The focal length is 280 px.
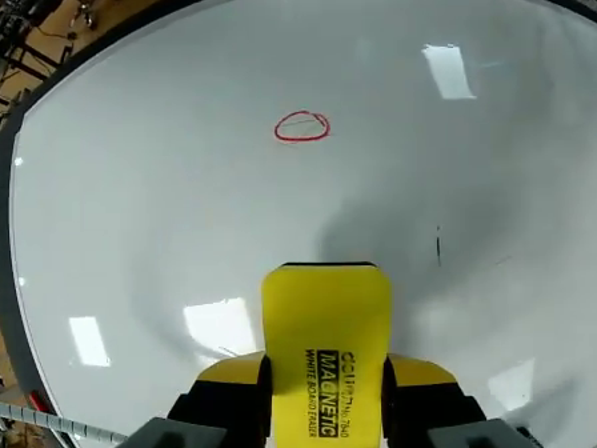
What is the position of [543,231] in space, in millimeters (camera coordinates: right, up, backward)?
(172, -3, -144)

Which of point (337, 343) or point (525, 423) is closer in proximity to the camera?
point (337, 343)

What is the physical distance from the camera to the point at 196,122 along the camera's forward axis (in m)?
0.18

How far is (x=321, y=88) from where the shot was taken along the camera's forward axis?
0.17 meters

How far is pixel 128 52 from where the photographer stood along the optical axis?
0.19 meters

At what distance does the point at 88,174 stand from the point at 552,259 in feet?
1.23

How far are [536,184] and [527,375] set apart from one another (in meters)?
0.15

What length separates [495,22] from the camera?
15.1cm

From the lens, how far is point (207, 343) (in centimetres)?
17.1

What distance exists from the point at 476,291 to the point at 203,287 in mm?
177

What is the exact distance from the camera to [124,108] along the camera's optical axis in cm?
18.8

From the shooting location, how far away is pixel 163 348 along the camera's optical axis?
0.576 feet

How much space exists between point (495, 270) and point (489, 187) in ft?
0.18

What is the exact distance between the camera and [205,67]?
0.18 metres

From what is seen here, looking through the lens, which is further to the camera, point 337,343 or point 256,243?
point 256,243

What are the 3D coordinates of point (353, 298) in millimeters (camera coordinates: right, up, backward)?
(19, -26, -94)

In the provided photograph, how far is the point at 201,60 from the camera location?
18.0 cm

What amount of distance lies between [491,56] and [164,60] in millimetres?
261

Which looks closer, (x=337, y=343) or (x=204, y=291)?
(x=337, y=343)

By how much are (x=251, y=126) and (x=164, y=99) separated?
80 millimetres

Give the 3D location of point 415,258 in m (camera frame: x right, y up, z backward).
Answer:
(0.069, -0.020, -0.156)
